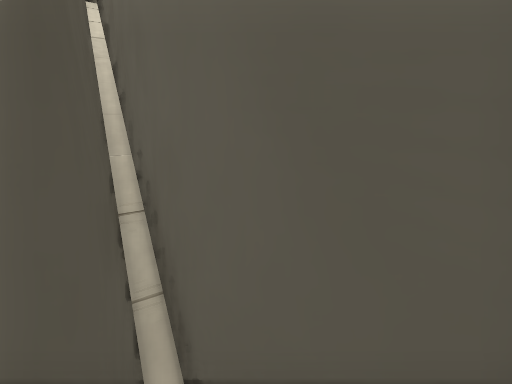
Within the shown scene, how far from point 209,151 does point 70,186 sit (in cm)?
10.8

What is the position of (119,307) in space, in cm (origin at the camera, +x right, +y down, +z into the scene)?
(-12.4, 10.5, 22.6)

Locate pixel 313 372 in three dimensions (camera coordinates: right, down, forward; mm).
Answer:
(26, 82, 113)

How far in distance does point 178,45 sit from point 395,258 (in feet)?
0.784

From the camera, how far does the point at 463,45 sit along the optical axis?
0.165 feet

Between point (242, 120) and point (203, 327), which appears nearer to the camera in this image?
point (242, 120)

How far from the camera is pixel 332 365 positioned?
0.330 feet

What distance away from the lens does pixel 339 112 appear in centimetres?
7.9

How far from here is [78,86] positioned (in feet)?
0.621

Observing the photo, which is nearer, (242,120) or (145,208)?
(242,120)

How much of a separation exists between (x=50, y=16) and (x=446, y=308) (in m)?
0.183

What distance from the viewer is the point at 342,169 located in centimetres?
8.2

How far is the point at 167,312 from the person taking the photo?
669 mm

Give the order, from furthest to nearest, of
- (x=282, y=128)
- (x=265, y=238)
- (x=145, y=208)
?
1. (x=145, y=208)
2. (x=265, y=238)
3. (x=282, y=128)

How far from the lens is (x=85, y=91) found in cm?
25.6

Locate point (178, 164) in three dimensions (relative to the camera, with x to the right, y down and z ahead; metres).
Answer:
(-0.091, -0.032, 0.292)

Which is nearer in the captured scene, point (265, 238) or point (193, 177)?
point (265, 238)

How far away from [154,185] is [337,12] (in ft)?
1.648

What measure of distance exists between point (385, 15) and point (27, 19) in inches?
3.85

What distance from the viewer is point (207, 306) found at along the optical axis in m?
0.270

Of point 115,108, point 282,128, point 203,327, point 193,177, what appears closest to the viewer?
point 282,128

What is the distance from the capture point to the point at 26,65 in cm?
6.2

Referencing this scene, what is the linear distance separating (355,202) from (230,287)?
0.479 ft
